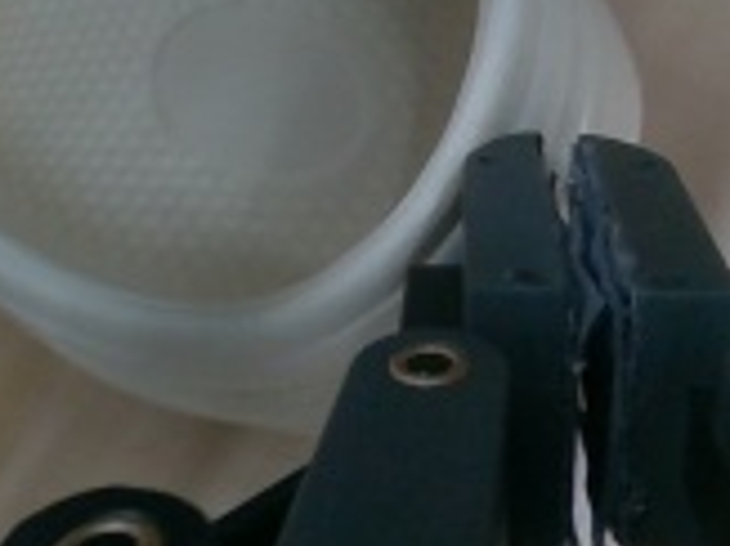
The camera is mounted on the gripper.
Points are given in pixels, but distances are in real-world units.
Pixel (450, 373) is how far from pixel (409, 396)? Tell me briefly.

It's about 0.4 centimeters.

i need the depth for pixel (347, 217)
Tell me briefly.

Looks like 14.5 centimeters.

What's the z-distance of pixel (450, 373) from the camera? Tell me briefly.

Somewhere near 7.4 centimeters.

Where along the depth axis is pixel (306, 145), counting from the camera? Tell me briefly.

About 15.0 centimeters from the camera.

